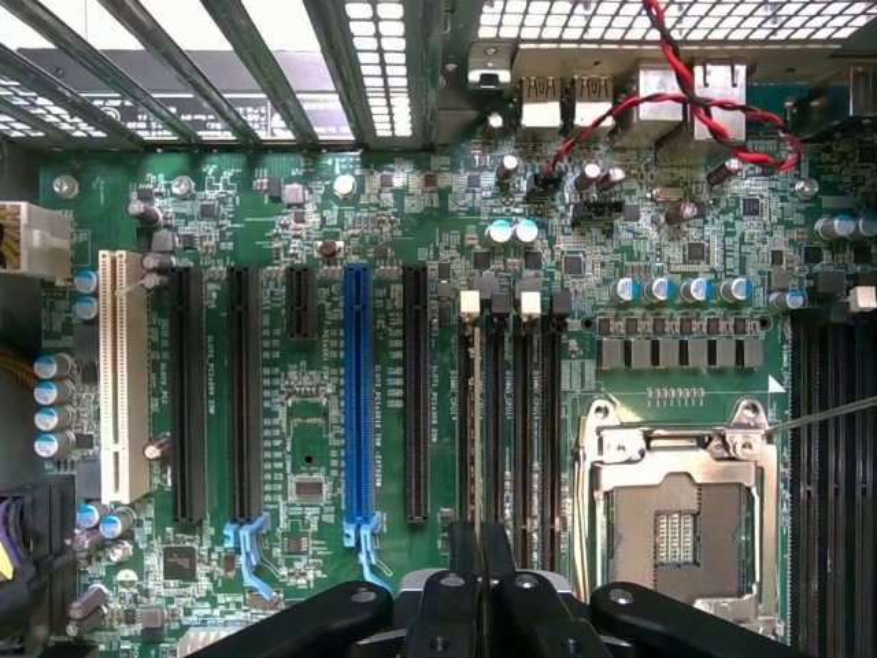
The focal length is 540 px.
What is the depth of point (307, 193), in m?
0.197
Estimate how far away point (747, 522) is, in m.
0.200
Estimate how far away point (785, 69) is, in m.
0.177
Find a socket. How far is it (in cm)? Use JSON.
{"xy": [678, 516], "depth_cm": 19.9}
